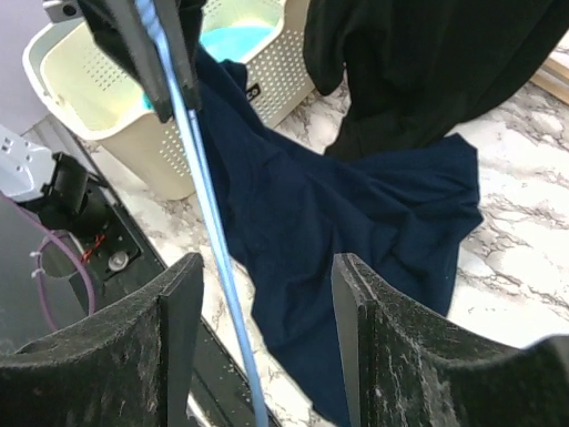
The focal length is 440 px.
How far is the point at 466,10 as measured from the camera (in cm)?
45.3

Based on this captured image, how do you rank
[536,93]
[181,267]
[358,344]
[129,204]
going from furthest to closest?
[129,204], [536,93], [181,267], [358,344]

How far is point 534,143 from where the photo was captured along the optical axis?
1.870 ft

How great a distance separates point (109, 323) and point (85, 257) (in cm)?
62.8

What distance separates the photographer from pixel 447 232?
0.489m

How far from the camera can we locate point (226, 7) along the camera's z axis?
0.763 m

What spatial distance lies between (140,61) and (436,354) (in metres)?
0.149

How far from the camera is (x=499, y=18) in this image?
45.9 centimetres

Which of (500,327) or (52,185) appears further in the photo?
(52,185)

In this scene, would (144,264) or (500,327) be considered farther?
(144,264)

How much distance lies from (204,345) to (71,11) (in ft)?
1.450

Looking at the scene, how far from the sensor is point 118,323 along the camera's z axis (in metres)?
0.086

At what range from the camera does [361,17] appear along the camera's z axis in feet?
1.353

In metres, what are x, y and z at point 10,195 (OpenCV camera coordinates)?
(-0.335, -0.022, 0.531)

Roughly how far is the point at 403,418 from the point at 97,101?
2.483 ft

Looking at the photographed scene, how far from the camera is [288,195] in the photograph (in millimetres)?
508

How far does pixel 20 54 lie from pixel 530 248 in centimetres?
82.6

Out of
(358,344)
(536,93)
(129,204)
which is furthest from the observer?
(129,204)

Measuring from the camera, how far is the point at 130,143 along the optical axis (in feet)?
1.685

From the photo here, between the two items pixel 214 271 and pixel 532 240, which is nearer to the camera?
pixel 532 240

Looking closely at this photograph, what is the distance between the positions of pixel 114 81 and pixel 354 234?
0.488m

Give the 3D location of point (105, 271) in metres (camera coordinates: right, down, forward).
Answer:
(-0.261, 0.084, 0.639)

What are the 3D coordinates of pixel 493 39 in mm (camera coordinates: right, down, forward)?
(234, -195, 479)
